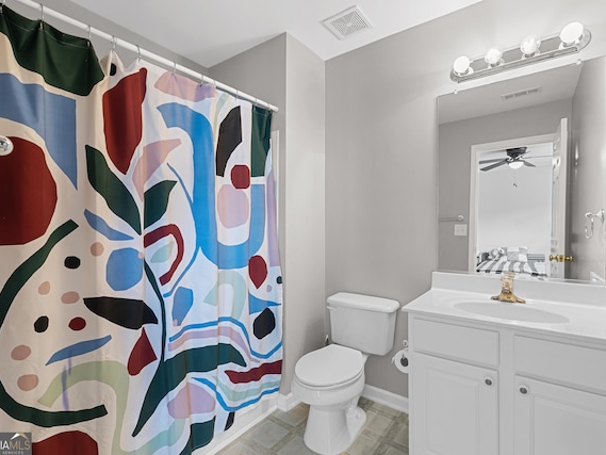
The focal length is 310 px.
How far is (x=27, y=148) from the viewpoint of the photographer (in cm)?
115

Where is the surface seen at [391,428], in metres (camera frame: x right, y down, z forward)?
(0.53, 1.21, 1.84)

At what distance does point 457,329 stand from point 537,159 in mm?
1020

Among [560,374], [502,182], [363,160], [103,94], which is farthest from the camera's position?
[363,160]

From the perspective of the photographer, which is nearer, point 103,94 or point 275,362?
point 103,94

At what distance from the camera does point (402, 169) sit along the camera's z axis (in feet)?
6.56

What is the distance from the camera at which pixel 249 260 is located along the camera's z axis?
191cm

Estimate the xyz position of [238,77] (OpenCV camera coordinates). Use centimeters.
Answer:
(-49, -113, 229)

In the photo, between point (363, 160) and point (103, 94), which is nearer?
point (103, 94)

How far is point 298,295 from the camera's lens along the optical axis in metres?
2.14

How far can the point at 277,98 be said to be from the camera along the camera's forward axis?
207 cm

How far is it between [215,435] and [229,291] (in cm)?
80

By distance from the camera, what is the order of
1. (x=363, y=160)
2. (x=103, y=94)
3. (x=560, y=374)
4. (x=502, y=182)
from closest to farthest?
(x=560, y=374) < (x=103, y=94) < (x=502, y=182) < (x=363, y=160)

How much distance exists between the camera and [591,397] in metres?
1.05

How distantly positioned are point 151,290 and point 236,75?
66.6 inches

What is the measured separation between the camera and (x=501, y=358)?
1.22 meters

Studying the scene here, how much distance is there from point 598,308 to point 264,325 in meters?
1.71

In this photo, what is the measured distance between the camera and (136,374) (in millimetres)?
1358

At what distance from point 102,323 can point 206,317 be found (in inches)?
19.4

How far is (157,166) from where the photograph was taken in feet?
4.87

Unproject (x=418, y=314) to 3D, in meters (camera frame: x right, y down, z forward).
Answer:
(0.53, 0.40, 1.41)

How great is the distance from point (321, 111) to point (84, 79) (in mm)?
1507

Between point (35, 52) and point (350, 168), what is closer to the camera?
point (35, 52)
